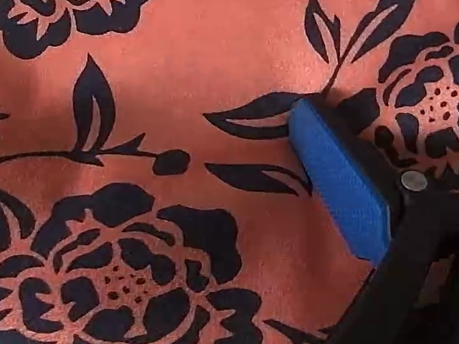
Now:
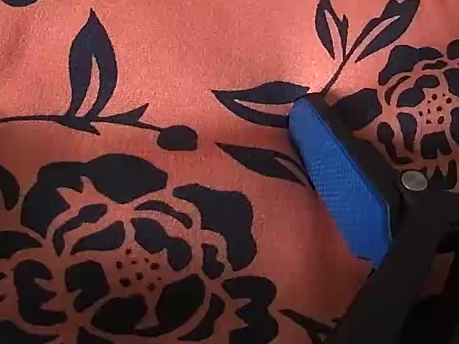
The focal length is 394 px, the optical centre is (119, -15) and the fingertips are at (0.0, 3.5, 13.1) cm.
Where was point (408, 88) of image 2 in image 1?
[409, 84]
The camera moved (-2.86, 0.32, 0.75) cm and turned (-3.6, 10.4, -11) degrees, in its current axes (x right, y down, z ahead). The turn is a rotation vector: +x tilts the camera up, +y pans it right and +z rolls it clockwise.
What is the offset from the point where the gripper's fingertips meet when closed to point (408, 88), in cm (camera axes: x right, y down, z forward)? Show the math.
In image 1: (409, 84)
Lens distortion: too large to triangulate
Estimated depth ≈ 9.2 cm
Right of the camera ≈ 8.7 cm
Down from the camera ≈ 3.1 cm
Offset = (right, down, depth) - fingertips = (8.7, 3.1, 9.2) - (0.0, 3.5, 13.1) = (8.7, -0.4, -3.9) cm
Between the fingers? no
